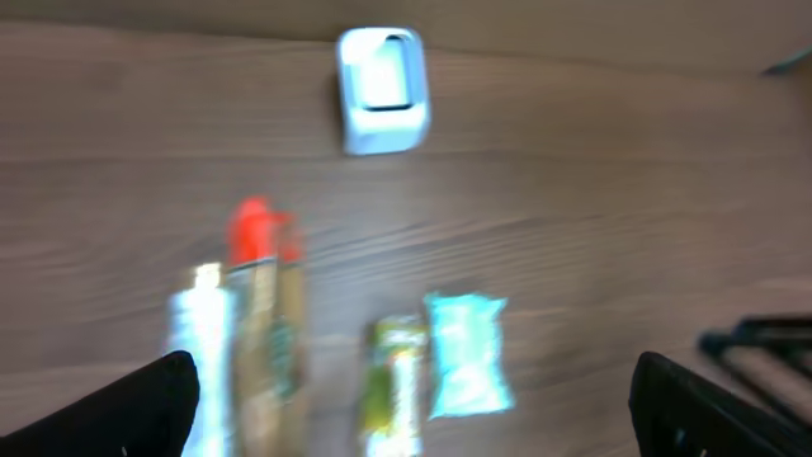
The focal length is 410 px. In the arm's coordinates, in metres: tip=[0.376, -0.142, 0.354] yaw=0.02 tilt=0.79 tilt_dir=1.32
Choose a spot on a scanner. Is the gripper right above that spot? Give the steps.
Scanner: pixel (381, 74)
Going straight down, the gripper lands at: (313, 360)
Gap right in the image ≈ 0.046 m
Gap up in the image ≈ 0.306 m
Image right, in the arm's axes = (cos(yaw), sin(yaw)) = (cos(0.02), sin(0.02)) = (1.000, 0.020)
Image up, in the arm's axes = (-sin(yaw), cos(yaw)) = (-0.020, 1.000)
Move = gap right × image right + gap up × image up = 0.046 × (1.000, 0.020) + 0.306 × (-0.020, 1.000) = (0.040, 0.307) m
New position = tip + move = (0.376, -0.142) + (0.040, 0.307) = (0.416, 0.165) m
Distance to move = √(0.040² + 0.307²) = 0.310 m
Lined up (within 0.02 m)? 0.310 ≥ 0.02, so no
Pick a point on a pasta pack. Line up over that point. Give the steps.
Pasta pack: pixel (264, 317)
Going straight down, the gripper lands at: (313, 360)
Gap right in the image ≈ -0.050 m
Gap up in the image ≈ 0.037 m
Image right, in the arm's axes = (cos(yaw), sin(yaw)) = (cos(0.02), sin(0.02)) = (1.000, 0.020)
Image up, in the arm's axes = (-sin(yaw), cos(yaw)) = (-0.020, 1.000)
Move = gap right × image right + gap up × image up = -0.050 × (1.000, 0.020) + 0.037 × (-0.020, 1.000) = (-0.051, 0.036) m
New position = tip + move = (0.376, -0.142) + (-0.051, 0.036) = (0.325, -0.106) m
Distance to move = √((-0.051)² + 0.036²) = 0.062 m
Already lined up (within 0.02 m)? 0.062 ≥ 0.02, so no
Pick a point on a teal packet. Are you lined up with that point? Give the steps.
Teal packet: pixel (468, 356)
Going straight down, the gripper lands at: (313, 360)
Gap right in the image ≈ 0.164 m
Gap up in the image ≈ 0.006 m
Image right, in the arm's axes = (cos(yaw), sin(yaw)) = (cos(0.02), sin(0.02)) = (1.000, 0.020)
Image up, in the arm's axes = (-sin(yaw), cos(yaw)) = (-0.020, 1.000)
Move = gap right × image right + gap up × image up = 0.164 × (1.000, 0.020) + 0.006 × (-0.020, 1.000) = (0.164, 0.009) m
New position = tip + move = (0.376, -0.142) + (0.164, 0.009) = (0.540, -0.133) m
Distance to move = √(0.164² + 0.009²) = 0.164 m
Lined up (within 0.02 m)? 0.164 ≥ 0.02, so no
